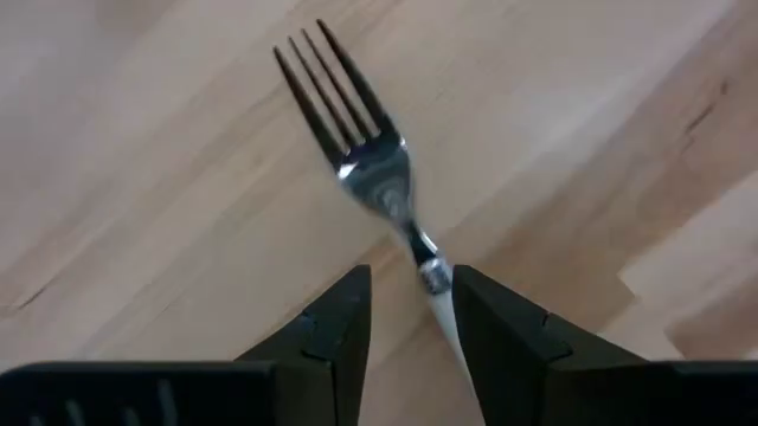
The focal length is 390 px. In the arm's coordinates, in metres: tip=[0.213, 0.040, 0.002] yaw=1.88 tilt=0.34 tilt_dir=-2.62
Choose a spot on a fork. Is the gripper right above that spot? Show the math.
Fork: at (370, 160)
Spot straight below the gripper: (416, 275)
Offset right in the image ≈ -0.015 m
Offset up in the image ≈ 0.036 m
Image right, in the arm's axes = (cos(yaw), sin(yaw)) = (cos(1.88), sin(1.88)) = (-0.304, 0.953)
Image up, in the arm's axes = (-sin(yaw), cos(yaw)) = (-0.953, -0.304)
Move = offset right × image right + offset up × image up = -0.015 × (-0.304, 0.953) + 0.036 × (-0.953, -0.304) = (-0.030, -0.025) m
Target = tip + move = (0.213, 0.040) + (-0.030, -0.025) = (0.183, 0.015) m
Length of the move = √((-0.030)² + (-0.025)²) = 0.039 m
Lined up (within 0.02 m)? 0.039 ≥ 0.02, so no
